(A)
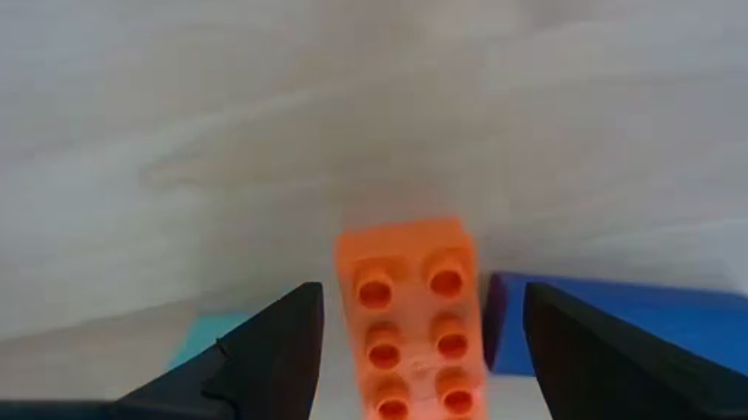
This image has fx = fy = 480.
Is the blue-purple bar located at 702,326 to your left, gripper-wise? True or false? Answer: False
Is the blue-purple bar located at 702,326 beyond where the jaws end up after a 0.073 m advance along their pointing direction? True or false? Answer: False
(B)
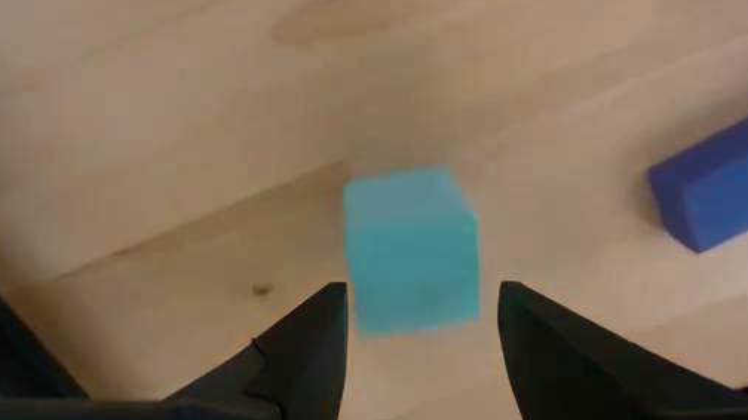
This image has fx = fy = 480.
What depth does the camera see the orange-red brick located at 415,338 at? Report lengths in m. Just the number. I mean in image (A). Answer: 0.127
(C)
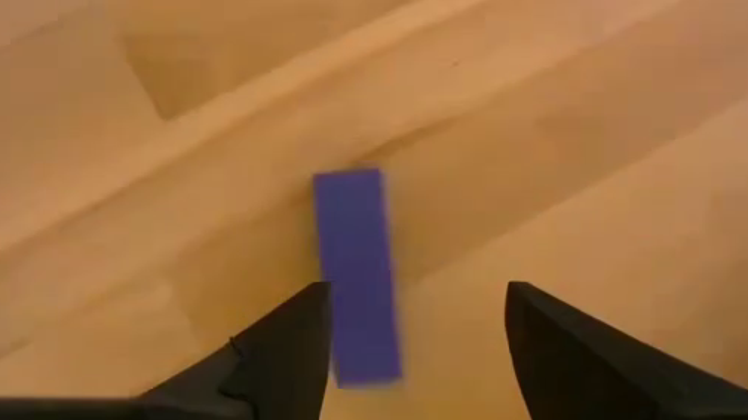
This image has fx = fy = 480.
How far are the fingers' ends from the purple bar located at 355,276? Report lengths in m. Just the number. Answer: 0.074
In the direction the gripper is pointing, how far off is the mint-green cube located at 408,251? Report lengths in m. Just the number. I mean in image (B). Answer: 0.013
